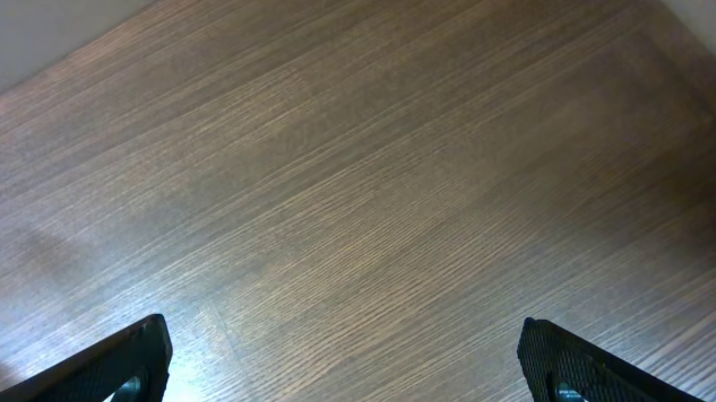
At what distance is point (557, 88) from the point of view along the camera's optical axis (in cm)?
32.4

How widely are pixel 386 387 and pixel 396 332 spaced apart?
43 mm

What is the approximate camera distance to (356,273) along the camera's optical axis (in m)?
0.305

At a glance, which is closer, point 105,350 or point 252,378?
point 105,350

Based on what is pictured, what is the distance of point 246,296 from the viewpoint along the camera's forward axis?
306mm

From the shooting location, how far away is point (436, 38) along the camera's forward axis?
338mm

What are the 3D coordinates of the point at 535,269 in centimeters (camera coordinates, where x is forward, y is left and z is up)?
(29.9, -14.4, -5.6)

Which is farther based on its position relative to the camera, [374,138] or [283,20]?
[283,20]

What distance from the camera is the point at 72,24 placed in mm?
341

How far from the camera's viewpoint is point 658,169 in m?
0.308

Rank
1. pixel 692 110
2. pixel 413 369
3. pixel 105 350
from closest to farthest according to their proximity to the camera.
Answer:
pixel 105 350 < pixel 413 369 < pixel 692 110

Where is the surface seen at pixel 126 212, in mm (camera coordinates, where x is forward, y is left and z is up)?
(323, 207, -11)

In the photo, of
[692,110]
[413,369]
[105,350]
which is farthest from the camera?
[692,110]

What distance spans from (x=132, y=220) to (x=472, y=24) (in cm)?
35.6

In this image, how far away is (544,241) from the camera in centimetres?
30.2

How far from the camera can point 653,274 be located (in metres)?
0.294

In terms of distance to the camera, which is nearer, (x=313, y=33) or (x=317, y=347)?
(x=317, y=347)

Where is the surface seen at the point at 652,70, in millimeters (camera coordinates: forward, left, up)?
(323, -260, 116)

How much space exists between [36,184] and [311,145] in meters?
0.258

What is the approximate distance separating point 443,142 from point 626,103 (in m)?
0.163

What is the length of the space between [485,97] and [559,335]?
0.282 metres

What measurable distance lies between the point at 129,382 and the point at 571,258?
12.39 inches

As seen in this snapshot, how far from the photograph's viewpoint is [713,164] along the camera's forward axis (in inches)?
12.09
